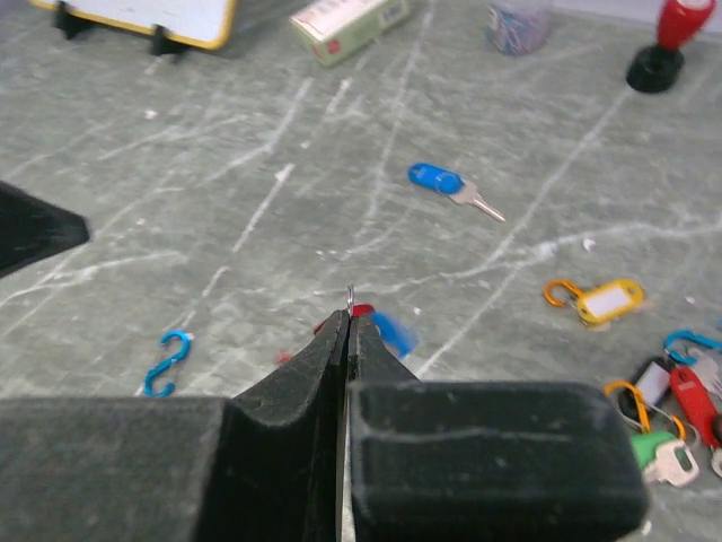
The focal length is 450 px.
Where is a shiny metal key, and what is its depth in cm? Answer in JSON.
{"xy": [675, 468], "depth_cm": 26.3}
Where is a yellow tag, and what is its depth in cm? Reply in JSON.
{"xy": [607, 302], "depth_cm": 30.4}
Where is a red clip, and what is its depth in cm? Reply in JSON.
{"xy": [685, 384], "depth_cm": 27.9}
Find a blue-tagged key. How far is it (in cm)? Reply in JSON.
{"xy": [426, 175], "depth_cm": 37.6}
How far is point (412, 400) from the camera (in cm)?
3.3
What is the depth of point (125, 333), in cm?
35.2
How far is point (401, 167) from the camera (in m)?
0.390
